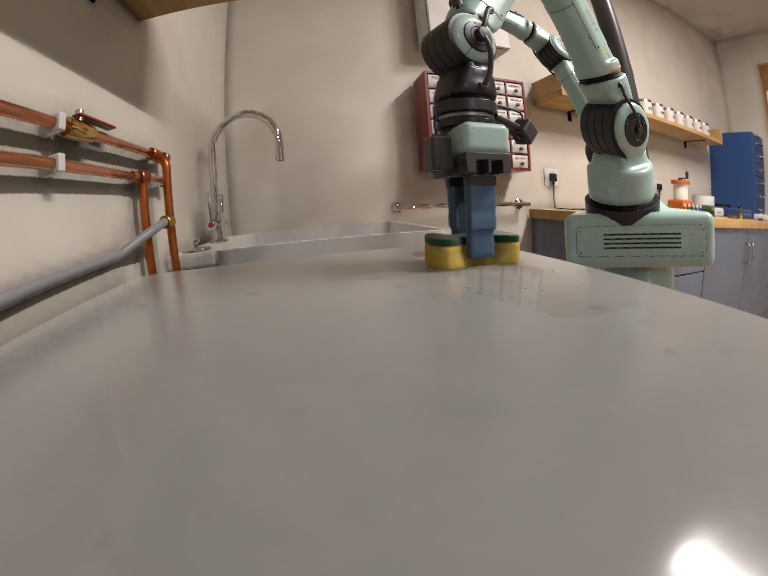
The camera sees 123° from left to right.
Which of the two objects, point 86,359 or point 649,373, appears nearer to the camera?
point 649,373

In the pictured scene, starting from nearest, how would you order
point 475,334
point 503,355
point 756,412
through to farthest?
point 756,412 < point 503,355 < point 475,334

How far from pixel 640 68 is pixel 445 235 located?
2283 millimetres

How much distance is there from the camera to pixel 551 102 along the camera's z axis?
1.343m

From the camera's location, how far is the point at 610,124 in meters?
0.462

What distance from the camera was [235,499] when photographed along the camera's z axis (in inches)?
2.97

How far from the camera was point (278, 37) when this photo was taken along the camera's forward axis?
45.28 inches

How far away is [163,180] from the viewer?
1.780ft

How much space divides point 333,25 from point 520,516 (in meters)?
1.602

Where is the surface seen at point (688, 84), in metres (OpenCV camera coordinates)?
(2.189, -1.463, 1.609)

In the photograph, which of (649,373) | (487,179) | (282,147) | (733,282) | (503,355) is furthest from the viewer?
(733,282)

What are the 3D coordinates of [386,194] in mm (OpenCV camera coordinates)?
(10, -370, 1384)

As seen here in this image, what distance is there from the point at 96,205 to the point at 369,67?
121.5cm

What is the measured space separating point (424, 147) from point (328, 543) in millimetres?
356

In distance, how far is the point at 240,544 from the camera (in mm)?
61

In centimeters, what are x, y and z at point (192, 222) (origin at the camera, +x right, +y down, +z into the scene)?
(-49.6, -17.0, 82.8)

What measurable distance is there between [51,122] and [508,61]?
1695mm

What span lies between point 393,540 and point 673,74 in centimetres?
290.7

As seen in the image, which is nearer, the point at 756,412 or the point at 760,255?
the point at 756,412

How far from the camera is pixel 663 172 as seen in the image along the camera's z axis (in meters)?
1.678

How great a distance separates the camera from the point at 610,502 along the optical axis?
2.48 inches

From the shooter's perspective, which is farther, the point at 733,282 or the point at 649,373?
the point at 733,282

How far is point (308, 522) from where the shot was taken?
70 millimetres
